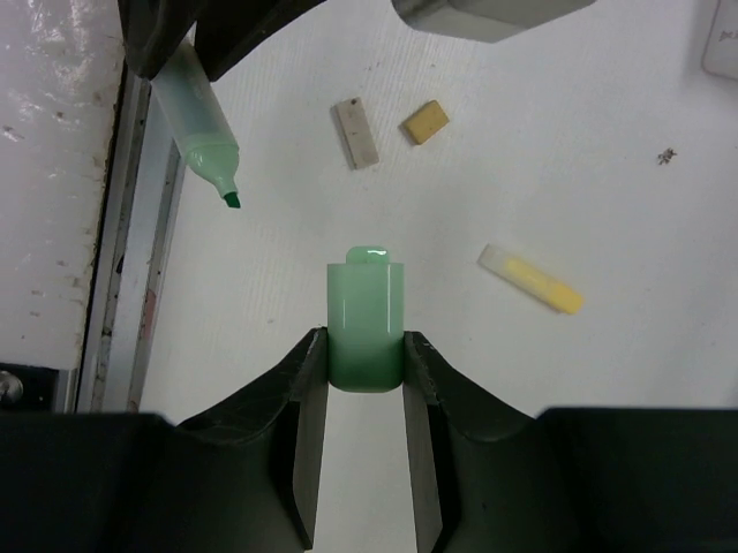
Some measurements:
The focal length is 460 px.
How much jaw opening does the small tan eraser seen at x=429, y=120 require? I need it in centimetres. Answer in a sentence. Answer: The real width of the small tan eraser seen at x=429, y=120 is roughly 2.4 cm.
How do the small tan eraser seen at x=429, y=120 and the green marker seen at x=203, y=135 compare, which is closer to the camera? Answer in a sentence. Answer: Of the small tan eraser seen at x=429, y=120 and the green marker seen at x=203, y=135, the shallower in depth is the green marker.
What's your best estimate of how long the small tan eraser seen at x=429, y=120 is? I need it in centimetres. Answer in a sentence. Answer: The physical length of the small tan eraser seen at x=429, y=120 comes to roughly 3.5 cm.
